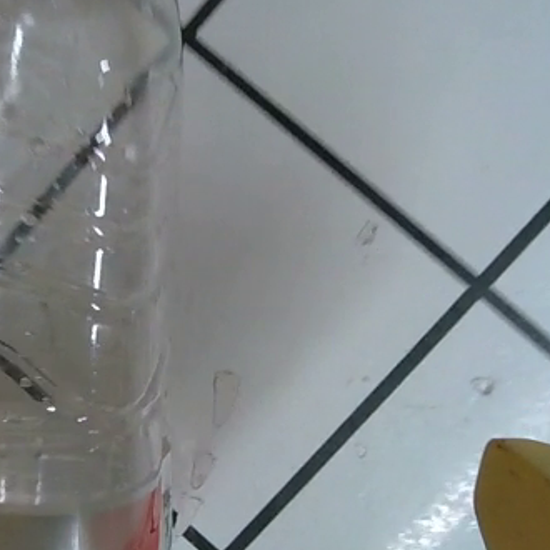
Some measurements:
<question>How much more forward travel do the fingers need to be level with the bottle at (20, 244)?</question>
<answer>3.6 inches.</answer>
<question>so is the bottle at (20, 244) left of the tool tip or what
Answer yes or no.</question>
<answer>Yes.</answer>
